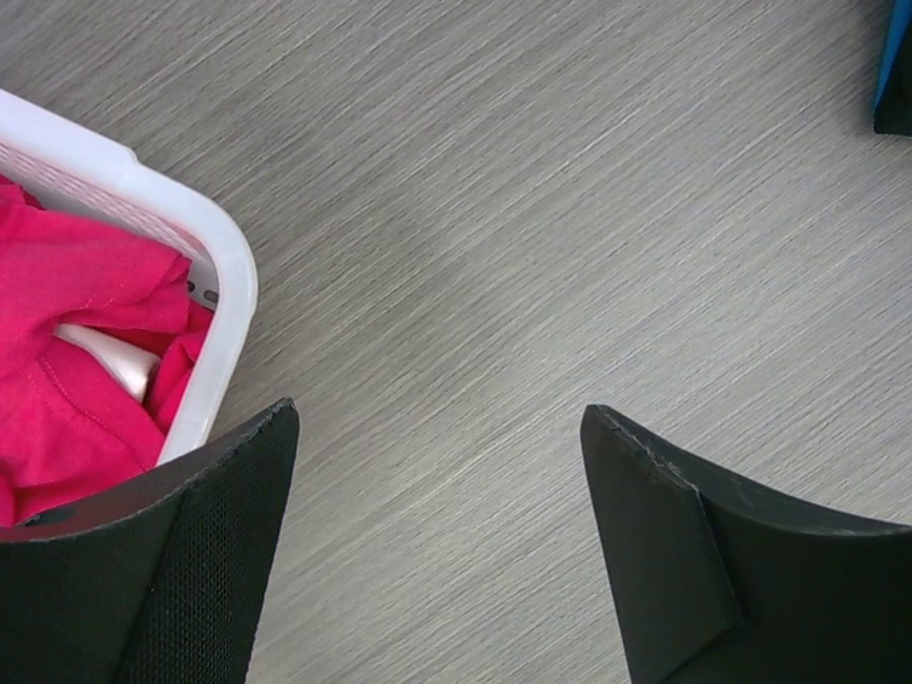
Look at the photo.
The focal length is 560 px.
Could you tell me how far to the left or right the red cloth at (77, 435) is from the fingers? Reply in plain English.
Best guess: 16.4 centimetres left.
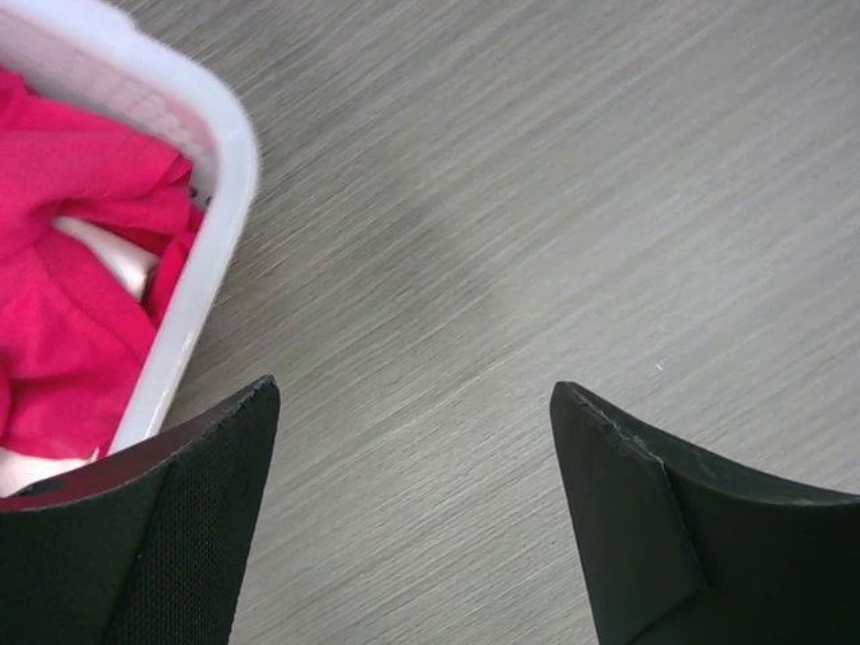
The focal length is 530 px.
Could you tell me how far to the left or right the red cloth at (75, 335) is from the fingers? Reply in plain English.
Best guess: 15.2 centimetres left.
